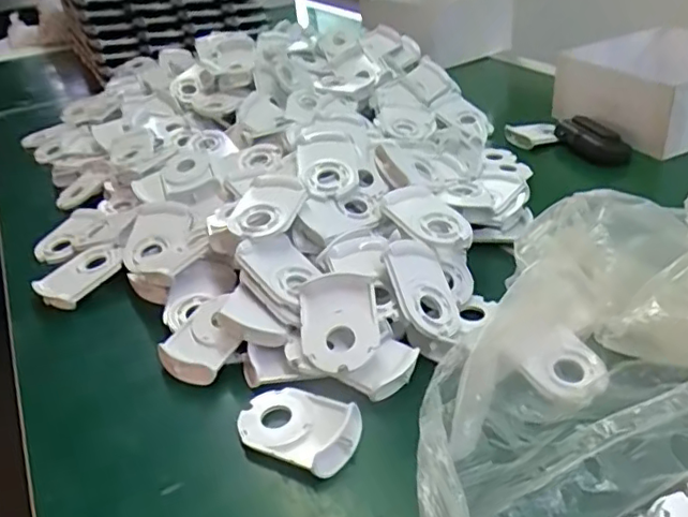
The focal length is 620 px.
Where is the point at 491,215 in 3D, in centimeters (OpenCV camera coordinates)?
(14.5, -4.3, 61.1)

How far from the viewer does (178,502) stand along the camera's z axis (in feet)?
1.27

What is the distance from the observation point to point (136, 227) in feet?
2.01

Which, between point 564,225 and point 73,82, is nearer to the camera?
point 564,225

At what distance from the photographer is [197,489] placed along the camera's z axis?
1.302 feet

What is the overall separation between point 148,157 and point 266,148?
6.77 inches

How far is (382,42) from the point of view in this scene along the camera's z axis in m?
0.99

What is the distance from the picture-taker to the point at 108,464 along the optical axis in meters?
0.42

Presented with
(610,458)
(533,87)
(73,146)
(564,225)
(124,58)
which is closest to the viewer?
(610,458)

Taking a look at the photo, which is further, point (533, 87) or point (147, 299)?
point (533, 87)

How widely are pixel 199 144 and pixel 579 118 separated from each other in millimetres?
499

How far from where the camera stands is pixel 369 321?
0.47 metres

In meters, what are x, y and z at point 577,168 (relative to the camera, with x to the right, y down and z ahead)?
(0.312, -0.120, 0.831)

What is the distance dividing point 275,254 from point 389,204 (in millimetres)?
120

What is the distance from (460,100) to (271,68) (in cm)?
30.2

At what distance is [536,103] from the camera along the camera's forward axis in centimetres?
130.4

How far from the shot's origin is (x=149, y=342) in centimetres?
51.9

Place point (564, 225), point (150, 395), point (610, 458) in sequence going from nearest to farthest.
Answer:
point (610, 458)
point (150, 395)
point (564, 225)

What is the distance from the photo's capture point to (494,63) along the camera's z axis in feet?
4.04

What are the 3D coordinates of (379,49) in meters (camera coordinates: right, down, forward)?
(0.056, -0.327, 0.973)

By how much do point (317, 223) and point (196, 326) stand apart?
138mm

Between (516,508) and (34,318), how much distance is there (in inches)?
17.64

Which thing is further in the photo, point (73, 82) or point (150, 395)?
point (73, 82)
